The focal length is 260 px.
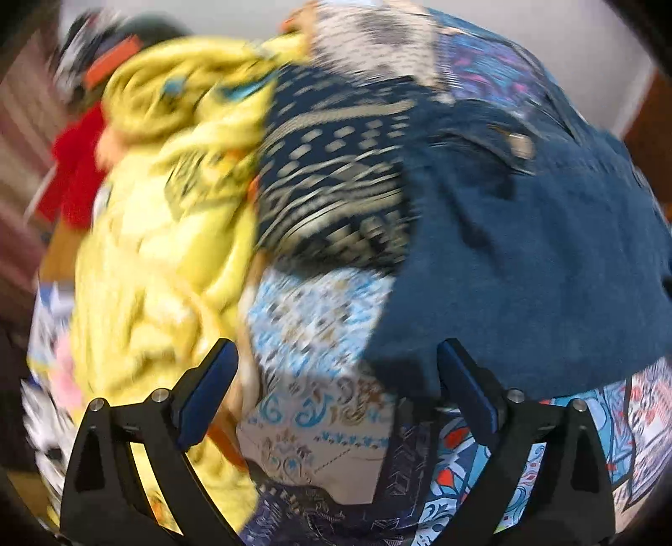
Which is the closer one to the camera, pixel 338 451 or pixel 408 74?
pixel 338 451

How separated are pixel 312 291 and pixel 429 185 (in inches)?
3.92

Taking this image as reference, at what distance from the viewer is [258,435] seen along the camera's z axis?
5.61 inches

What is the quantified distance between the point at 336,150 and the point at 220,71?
0.577 ft

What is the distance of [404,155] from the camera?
155mm

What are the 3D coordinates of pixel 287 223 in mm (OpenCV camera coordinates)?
(-28, -27, 145)

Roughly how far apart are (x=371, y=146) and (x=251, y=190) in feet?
0.32

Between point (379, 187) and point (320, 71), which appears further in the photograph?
point (320, 71)

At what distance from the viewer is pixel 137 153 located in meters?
0.20

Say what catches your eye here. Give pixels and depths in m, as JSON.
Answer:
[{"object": "crumpled yellow printed fabric", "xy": [168, 219], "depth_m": 0.160}]

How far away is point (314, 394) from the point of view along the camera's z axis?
0.484 feet

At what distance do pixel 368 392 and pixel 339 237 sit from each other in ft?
0.32

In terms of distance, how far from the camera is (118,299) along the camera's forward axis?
13.1 cm

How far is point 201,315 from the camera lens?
0.461 feet

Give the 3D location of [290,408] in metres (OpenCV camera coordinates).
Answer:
(-0.029, 0.087, 0.144)

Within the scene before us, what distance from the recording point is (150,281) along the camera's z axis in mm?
137

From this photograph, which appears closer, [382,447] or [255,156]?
[382,447]

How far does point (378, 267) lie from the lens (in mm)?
175
